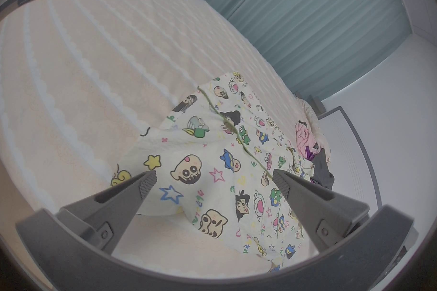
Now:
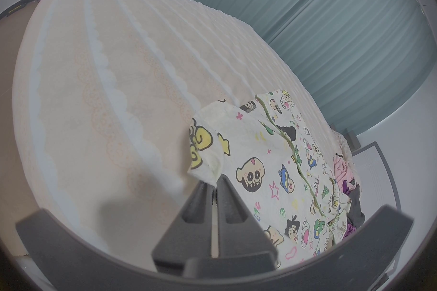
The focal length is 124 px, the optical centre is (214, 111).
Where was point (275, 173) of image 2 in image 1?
[216, 159]
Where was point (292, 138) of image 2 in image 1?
[235, 123]
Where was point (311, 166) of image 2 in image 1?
[263, 142]
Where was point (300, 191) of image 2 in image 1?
[248, 168]
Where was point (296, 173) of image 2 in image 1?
[242, 153]
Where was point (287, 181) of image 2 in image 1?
[232, 162]
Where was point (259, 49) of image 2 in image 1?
[213, 28]
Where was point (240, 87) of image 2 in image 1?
[179, 83]
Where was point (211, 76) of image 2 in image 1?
[147, 81]
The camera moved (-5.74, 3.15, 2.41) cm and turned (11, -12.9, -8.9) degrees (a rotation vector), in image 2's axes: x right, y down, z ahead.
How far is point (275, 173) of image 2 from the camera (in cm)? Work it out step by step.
Match in image 1: (216, 159)
Lens distortion: too large to triangulate
Estimated depth ≈ 14.9 cm
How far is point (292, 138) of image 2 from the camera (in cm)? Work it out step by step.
Match in image 1: (235, 123)
Lens distortion: too large to triangulate
Estimated depth ≈ 21.4 cm
